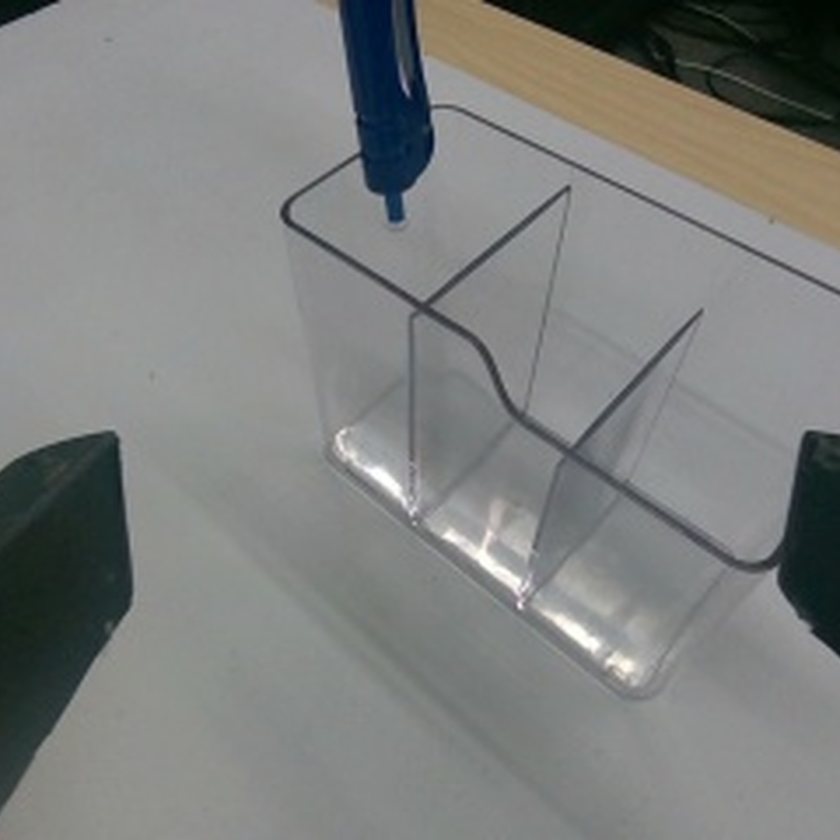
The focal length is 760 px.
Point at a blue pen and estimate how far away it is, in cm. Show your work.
Location: (383, 50)
Opposite edges: (358, 115), (428, 105)
Apparent size = sqrt((428 - 358)**2 + (115 - 105)**2) = 71 px
Real size ~ 1.4 cm
Distance from the camera = focal length * real size / apparent size = 760 * 1.4 / 71 = 15.0 cm
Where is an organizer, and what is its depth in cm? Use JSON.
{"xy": [582, 365], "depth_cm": 22.6}
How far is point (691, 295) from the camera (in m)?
0.180
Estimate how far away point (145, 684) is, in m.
0.214
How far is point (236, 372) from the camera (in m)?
0.280
